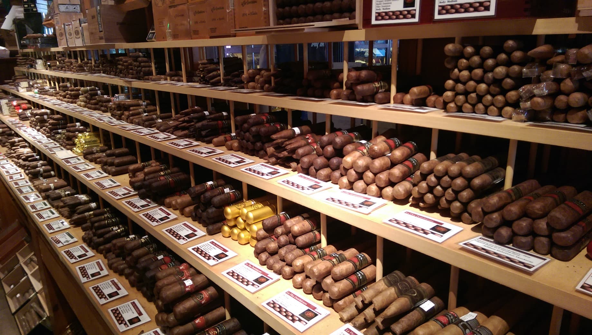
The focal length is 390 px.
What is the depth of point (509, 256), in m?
1.317
